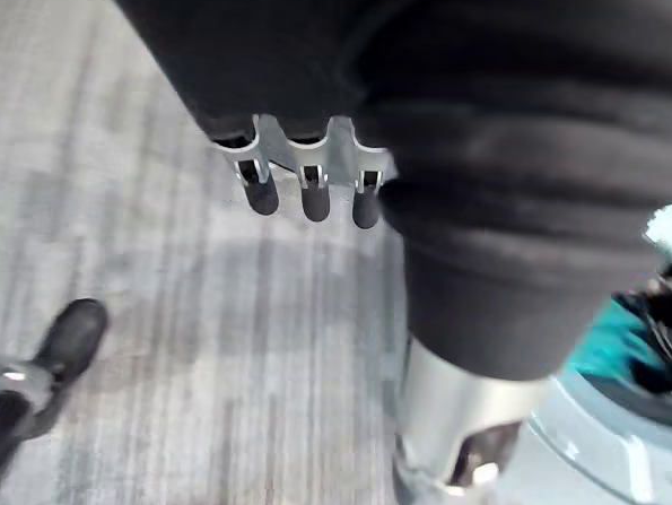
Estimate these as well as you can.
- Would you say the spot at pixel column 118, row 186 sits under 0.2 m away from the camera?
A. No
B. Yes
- A
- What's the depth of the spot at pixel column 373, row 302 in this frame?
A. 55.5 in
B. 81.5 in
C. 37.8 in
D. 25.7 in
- D
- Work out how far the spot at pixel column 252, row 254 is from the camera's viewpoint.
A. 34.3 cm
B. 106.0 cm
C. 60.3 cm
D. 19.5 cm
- C
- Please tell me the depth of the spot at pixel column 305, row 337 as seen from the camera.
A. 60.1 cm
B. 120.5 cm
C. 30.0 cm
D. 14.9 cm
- A
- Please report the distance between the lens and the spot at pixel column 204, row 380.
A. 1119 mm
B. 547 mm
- B
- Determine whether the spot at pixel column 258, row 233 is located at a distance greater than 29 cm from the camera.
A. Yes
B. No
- A
